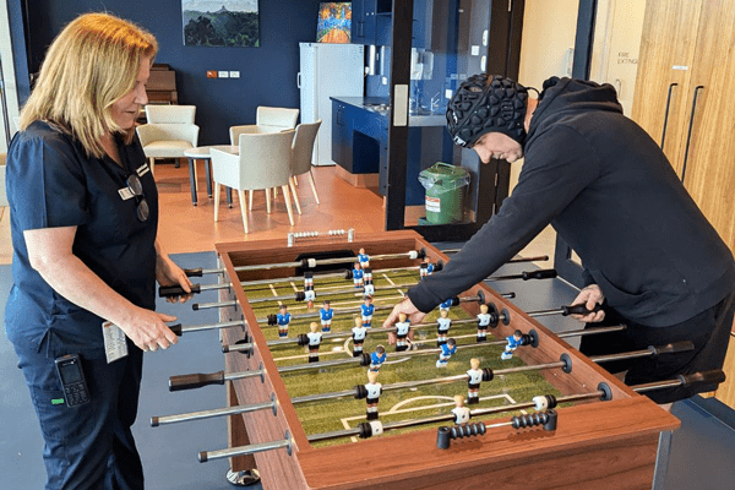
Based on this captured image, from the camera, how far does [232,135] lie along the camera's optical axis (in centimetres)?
705

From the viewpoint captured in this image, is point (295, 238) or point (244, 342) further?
point (295, 238)

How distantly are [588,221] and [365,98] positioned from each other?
21.6 feet

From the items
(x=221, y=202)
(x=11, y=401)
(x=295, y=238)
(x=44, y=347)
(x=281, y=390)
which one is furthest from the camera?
(x=221, y=202)

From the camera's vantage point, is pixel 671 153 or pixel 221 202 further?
pixel 221 202

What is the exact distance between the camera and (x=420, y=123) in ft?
18.0

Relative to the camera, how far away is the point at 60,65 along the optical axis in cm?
171

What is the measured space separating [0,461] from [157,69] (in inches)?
261

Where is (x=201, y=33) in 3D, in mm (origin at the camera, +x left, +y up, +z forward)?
(2160, 2750, 8734)

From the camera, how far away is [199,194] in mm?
7176

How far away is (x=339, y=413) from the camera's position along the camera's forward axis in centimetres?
152

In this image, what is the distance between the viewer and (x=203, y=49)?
8812mm

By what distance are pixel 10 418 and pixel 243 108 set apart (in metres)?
6.80

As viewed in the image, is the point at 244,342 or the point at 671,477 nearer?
the point at 244,342

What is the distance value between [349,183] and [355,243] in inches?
208

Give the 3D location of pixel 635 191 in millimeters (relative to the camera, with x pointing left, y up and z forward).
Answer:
(-694, 138, 1739)

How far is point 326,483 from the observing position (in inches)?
45.6

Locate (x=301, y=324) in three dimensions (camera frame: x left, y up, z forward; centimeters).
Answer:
(20, -24, 205)

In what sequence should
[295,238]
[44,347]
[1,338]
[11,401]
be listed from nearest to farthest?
[44,347]
[295,238]
[11,401]
[1,338]

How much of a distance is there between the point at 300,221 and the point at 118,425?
162 inches

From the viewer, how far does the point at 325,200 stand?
7.02 meters

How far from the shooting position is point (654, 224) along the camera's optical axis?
5.76 feet

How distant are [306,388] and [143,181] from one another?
32.8 inches
